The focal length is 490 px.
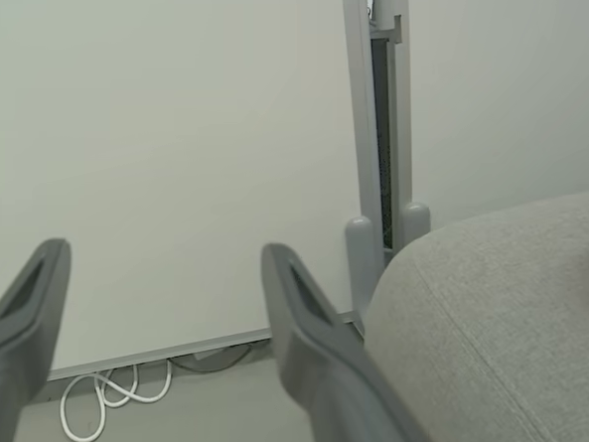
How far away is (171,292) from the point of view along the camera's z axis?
72.6 cm

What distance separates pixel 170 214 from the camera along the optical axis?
0.675 meters

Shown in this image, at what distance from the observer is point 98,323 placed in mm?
717

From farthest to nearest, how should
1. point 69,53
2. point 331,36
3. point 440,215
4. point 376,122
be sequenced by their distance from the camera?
point 440,215
point 376,122
point 331,36
point 69,53

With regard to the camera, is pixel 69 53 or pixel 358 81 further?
pixel 358 81

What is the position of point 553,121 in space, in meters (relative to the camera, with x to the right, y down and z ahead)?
(0.346, -0.136, 0.764)

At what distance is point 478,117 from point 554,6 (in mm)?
155

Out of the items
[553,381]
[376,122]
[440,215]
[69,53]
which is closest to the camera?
[553,381]

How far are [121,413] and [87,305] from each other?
0.196 m

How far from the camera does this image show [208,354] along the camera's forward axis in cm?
85.6

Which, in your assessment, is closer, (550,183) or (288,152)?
(288,152)

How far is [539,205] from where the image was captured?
0.495 metres

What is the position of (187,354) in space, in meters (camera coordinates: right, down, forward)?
(-0.174, 0.220, 0.780)

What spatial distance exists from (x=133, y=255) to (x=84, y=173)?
143 millimetres

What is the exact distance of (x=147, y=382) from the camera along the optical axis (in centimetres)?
80.5

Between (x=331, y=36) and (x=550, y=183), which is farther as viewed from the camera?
(x=550, y=183)

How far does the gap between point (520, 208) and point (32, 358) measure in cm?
49.4

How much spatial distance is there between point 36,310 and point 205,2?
22.80 inches

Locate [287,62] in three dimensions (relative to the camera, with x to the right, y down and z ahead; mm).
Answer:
(-11, -201, 635)

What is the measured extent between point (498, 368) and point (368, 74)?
0.438 metres

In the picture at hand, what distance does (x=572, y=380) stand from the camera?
11.87 inches

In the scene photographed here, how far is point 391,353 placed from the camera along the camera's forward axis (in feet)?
1.424

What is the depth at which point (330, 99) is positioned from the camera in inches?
26.36
